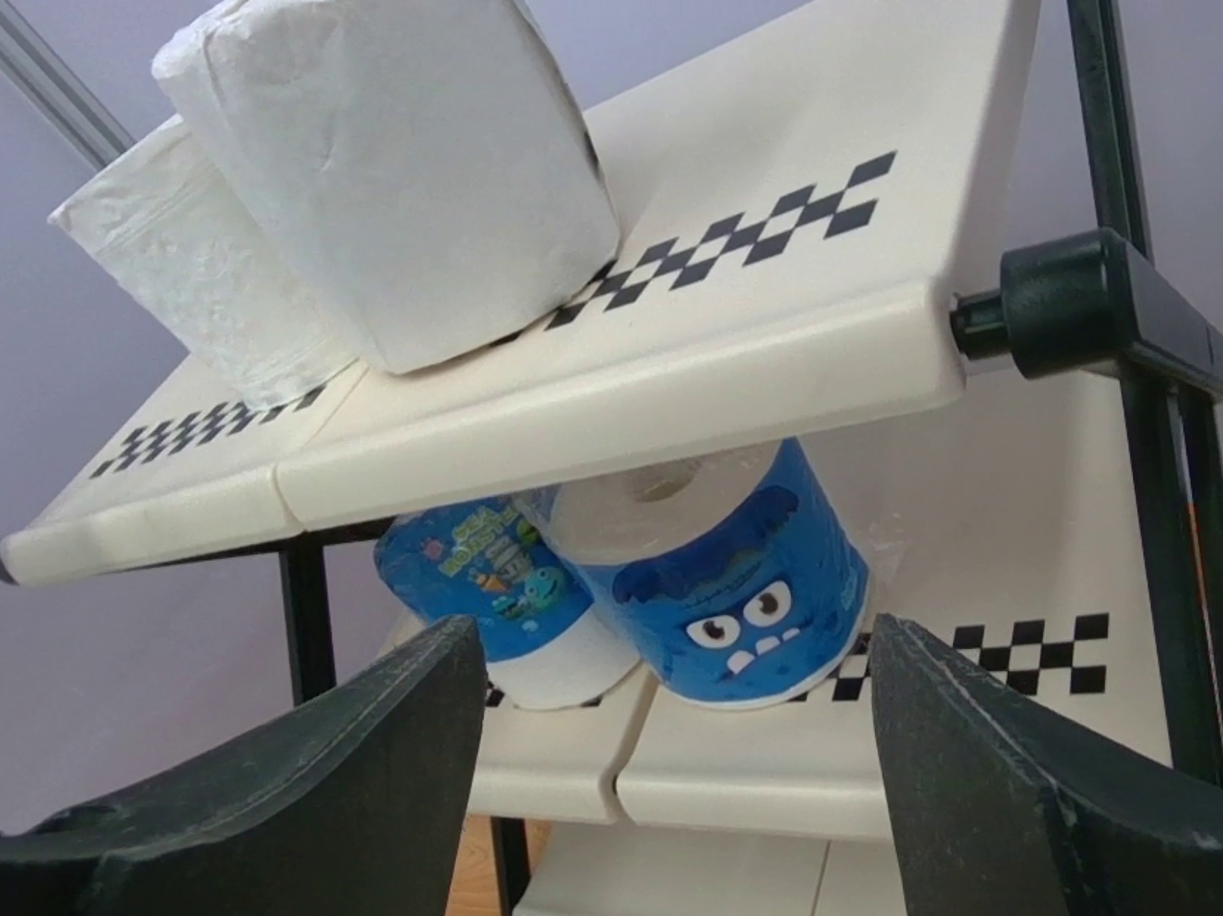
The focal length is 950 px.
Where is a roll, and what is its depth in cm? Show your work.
Location: (719, 562)
Endpoints: (614, 620), (826, 502)
Apparent span = sqrt((826 - 614)^2 + (620 - 502)^2) = 243 px
Physical span ≈ 9.9 cm
Depth = focal length * physical span / apparent span = 950 * 9.9 / 243 = 38.7 cm
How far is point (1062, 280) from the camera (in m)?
0.180
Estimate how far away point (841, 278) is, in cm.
21.6
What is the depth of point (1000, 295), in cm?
19.3
